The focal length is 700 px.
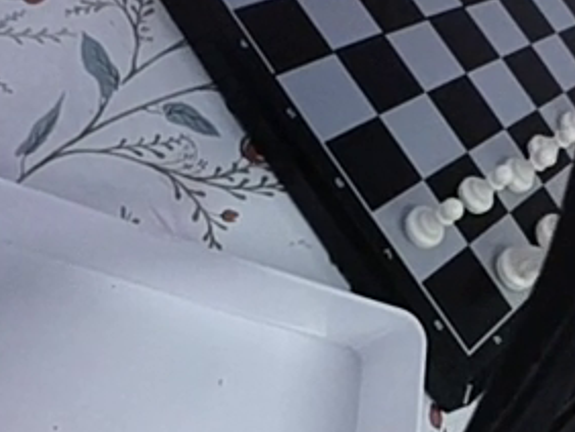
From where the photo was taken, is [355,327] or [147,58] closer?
[355,327]

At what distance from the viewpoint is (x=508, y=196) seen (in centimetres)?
28.9

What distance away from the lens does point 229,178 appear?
9.97 inches

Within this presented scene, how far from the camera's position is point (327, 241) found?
256 mm

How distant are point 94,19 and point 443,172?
151 mm

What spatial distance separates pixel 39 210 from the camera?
198mm

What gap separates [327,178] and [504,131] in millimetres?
104

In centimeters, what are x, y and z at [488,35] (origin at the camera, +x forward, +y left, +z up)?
(33.1, -9.8, 9.2)

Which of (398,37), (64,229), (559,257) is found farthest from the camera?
(398,37)

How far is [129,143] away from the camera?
0.241 m

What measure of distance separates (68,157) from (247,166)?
6.7 centimetres

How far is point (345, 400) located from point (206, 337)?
0.054 m

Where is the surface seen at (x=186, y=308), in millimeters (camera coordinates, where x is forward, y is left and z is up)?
(222, 33, -29)

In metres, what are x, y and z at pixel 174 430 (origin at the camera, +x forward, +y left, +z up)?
(0.205, 0.036, -0.065)

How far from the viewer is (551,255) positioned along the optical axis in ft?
0.290

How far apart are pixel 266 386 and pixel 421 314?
0.062 metres

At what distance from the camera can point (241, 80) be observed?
10.08 inches

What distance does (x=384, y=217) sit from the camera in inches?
10.07

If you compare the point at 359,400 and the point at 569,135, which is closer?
the point at 359,400

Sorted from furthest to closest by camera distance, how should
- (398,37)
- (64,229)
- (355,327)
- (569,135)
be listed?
1. (569,135)
2. (398,37)
3. (355,327)
4. (64,229)

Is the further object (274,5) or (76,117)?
(274,5)

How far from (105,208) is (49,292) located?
1.40 inches

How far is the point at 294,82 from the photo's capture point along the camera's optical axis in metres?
0.263
